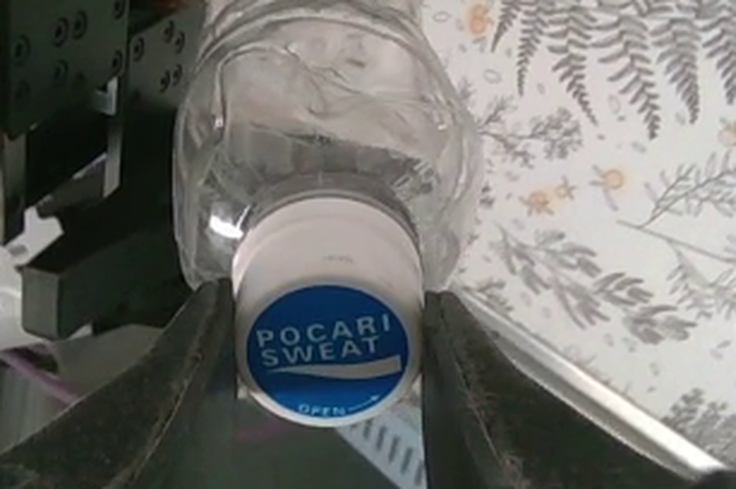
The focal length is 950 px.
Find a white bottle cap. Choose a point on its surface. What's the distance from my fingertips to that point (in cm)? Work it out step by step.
Where the fingertips would meet: pixel (336, 304), depth ≈ 14.9 cm
White bottle cap: pixel (329, 264), depth ≈ 14.0 cm
Forward = object depth - fingertip depth = 14.0 - 14.9 = -0.9 cm
Right of the fingertips ≈ -0.1 cm
Down from the fingertips ≈ -0.7 cm
Total distance = sqrt(forward^2 + right^2 + down^2) = sqrt((-0.9)^2 + (-0.1)^2 + (-0.7)^2) = 1.1 cm
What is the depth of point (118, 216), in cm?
23.5
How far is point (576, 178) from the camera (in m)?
0.44
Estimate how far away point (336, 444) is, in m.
0.57
